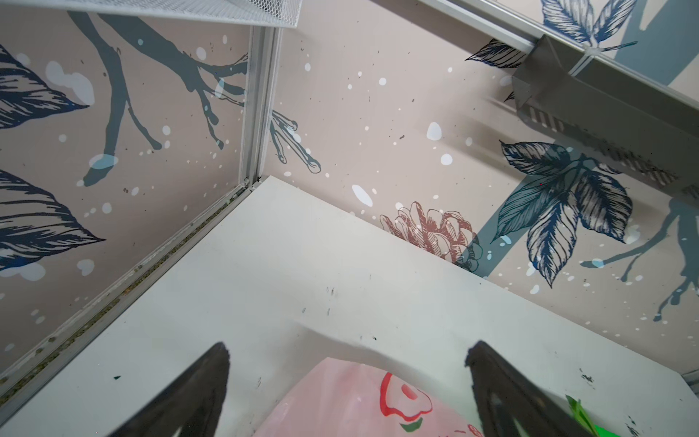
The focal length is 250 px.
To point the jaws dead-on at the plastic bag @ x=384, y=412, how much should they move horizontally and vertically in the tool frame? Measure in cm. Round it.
right 4, down 19

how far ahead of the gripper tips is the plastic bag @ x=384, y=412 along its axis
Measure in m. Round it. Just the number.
0.07

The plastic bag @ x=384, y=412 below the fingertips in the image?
yes

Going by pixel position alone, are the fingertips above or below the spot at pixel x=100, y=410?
above

